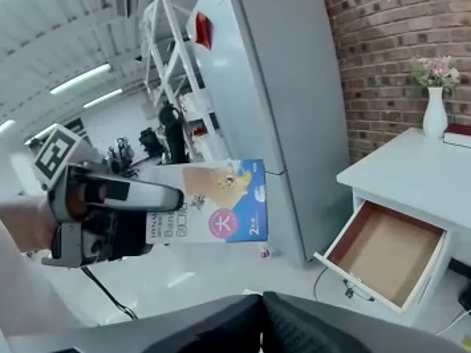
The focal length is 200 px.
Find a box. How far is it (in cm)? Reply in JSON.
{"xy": [223, 207], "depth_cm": 20.0}
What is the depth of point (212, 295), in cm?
130.5
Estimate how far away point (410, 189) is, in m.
0.49
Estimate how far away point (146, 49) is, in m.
2.20
